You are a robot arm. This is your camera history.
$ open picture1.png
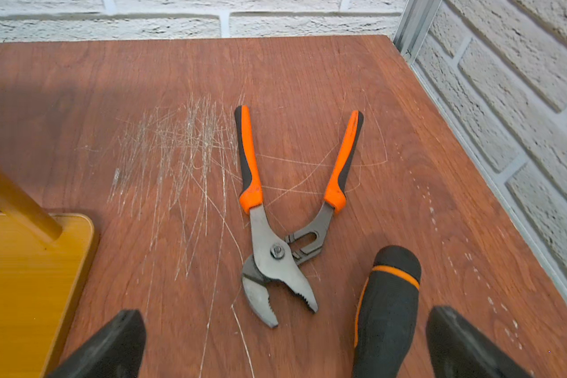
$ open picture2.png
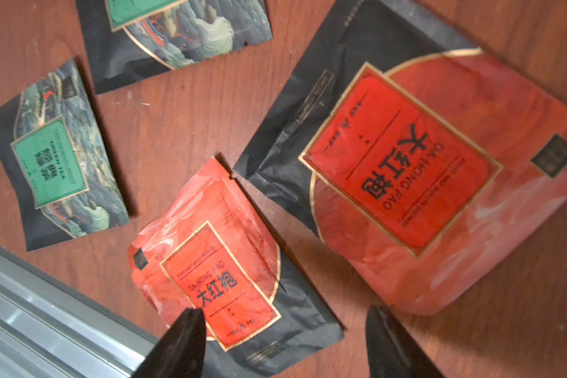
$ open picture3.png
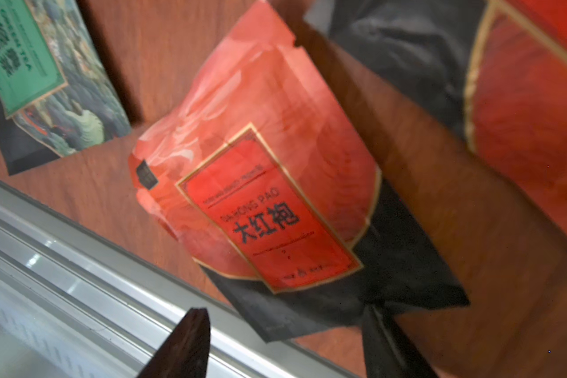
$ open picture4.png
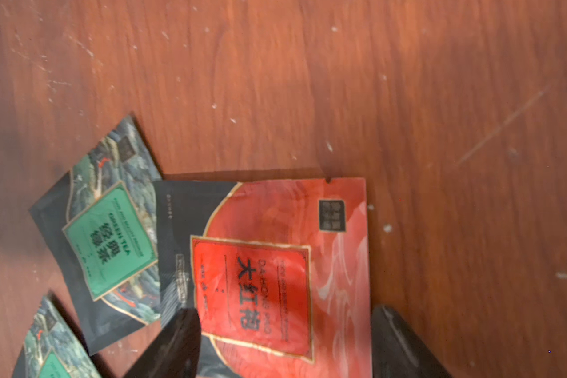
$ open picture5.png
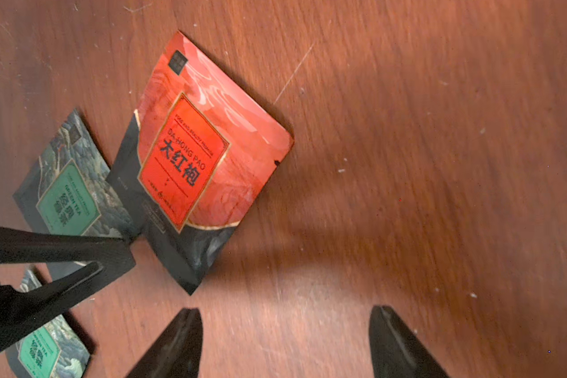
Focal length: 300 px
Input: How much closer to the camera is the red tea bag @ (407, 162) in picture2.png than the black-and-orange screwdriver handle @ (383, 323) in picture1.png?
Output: 8.2 centimeters.
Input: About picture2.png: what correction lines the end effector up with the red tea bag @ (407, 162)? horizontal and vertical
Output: 3.9 centimeters to the right, 4.2 centimeters up.
